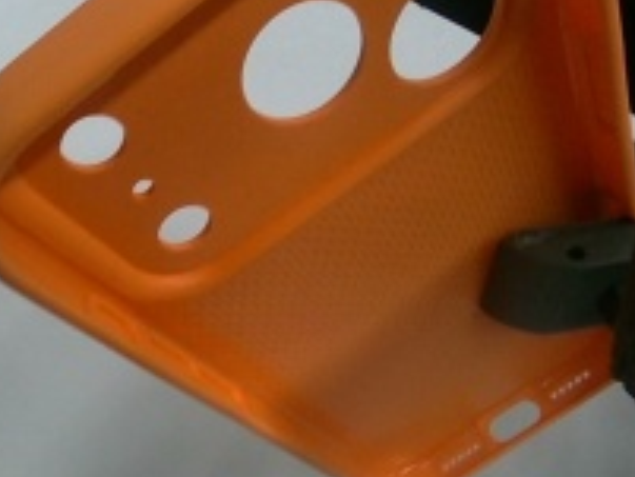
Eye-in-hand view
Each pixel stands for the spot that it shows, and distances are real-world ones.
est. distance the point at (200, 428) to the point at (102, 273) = 14.8 centimeters
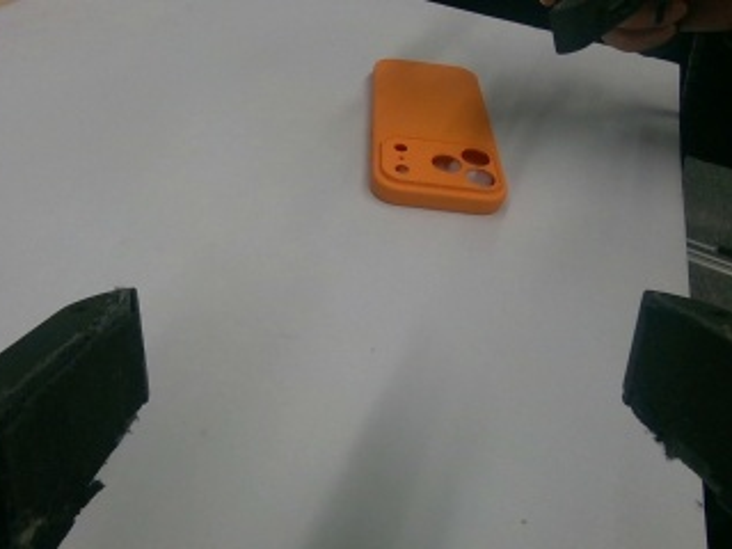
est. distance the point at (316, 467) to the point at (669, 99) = 40.1 centimeters
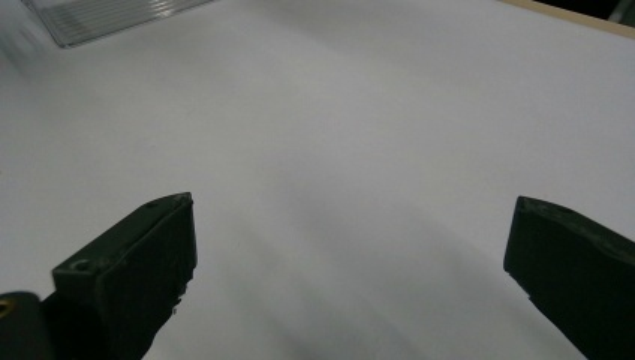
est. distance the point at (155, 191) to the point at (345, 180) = 10.4 centimeters
